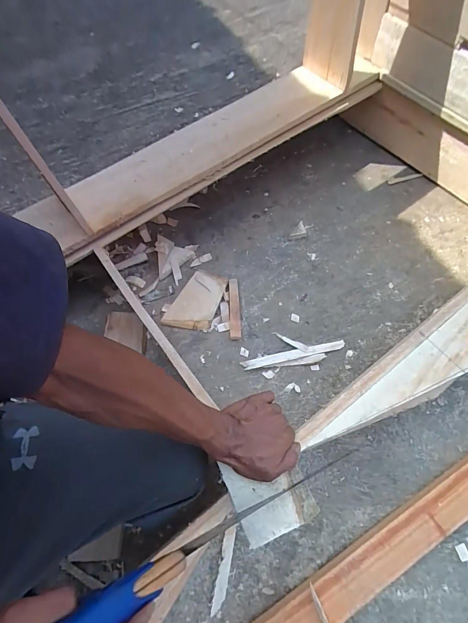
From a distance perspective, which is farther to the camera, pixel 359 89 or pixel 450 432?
pixel 359 89

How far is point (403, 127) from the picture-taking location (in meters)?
0.85

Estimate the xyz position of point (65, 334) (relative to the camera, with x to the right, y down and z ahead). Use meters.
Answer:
(-0.141, 0.019, 0.272)

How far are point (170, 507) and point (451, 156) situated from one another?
989 mm

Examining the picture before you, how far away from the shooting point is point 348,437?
0.62 metres

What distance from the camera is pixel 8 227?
0.23 m

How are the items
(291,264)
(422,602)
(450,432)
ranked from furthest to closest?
(291,264) > (450,432) > (422,602)

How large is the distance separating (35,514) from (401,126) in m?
1.10

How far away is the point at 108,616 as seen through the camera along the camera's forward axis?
0.25m

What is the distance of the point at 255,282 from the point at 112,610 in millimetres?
619

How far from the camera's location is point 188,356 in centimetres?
70.2

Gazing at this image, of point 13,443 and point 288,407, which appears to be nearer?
point 13,443

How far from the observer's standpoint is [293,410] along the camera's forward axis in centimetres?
65.2

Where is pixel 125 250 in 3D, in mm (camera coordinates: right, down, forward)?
(-272, -154, 812)

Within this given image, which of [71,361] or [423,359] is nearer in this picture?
[71,361]

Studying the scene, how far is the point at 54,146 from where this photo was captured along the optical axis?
0.94 metres

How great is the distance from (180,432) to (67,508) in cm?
17.7

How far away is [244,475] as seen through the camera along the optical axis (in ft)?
1.40

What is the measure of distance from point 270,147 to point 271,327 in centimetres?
41.7

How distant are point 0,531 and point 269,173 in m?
0.93

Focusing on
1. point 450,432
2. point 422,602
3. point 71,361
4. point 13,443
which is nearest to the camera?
point 71,361

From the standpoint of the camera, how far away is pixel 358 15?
70.7 centimetres

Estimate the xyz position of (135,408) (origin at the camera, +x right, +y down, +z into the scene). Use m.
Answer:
(-0.098, 0.096, 0.322)
